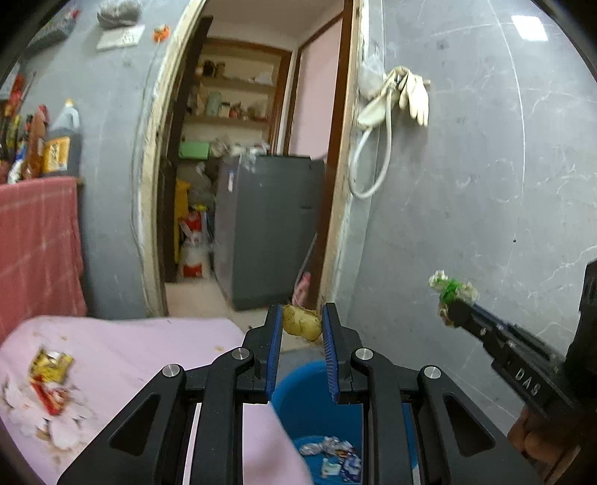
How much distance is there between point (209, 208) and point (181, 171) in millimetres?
365

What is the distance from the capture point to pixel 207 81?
1440 mm

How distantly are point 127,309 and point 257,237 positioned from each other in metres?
0.713

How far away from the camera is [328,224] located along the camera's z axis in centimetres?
93.4

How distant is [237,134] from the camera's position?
176.8 centimetres

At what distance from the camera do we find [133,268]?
59.3 centimetres

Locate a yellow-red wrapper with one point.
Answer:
(50,369)

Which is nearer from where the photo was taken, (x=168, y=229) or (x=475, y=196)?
(x=475, y=196)

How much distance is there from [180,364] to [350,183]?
717mm

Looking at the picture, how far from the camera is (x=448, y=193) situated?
1.901 feet

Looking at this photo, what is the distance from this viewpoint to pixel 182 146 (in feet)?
4.682

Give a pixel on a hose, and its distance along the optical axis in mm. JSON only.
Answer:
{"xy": [388, 102], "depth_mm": 625}

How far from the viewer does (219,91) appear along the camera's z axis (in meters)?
1.560

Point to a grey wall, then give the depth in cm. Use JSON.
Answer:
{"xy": [484, 187], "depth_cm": 46.2}

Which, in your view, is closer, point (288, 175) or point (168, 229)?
point (288, 175)

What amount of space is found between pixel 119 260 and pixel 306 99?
1.600 m

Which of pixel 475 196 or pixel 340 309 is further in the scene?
pixel 340 309

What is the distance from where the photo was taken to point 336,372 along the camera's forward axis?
0.244ft

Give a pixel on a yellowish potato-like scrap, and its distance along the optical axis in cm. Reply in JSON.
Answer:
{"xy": [302, 323], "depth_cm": 11.3}

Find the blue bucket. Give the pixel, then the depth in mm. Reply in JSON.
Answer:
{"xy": [316, 403], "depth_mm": 401}

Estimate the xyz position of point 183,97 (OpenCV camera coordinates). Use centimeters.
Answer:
(-77.0, -102.3, 111.4)

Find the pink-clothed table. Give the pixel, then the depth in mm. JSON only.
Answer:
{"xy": [149, 350], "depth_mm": 242}

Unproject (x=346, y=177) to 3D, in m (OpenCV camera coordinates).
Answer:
(0.180, -0.287, 0.839)
